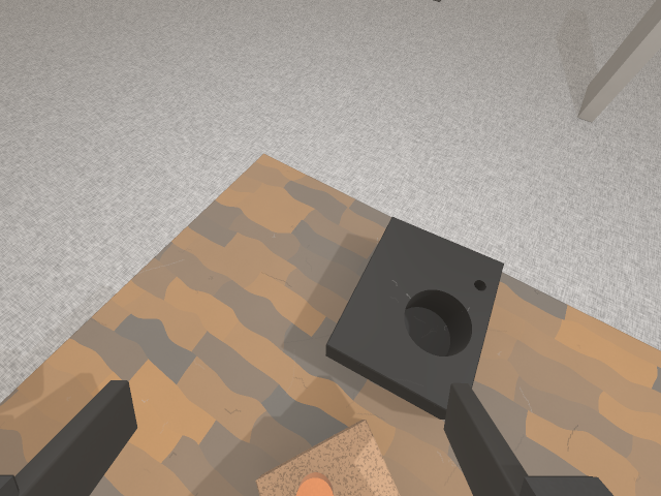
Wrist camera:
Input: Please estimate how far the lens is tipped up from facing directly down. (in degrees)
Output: 29
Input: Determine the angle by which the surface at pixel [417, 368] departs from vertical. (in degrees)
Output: 90
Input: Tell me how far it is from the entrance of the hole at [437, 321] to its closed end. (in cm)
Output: 2.7
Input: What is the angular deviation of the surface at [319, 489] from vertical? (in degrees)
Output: 90
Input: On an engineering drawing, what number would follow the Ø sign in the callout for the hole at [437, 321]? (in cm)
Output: 3.1
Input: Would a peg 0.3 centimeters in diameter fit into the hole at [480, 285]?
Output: Yes
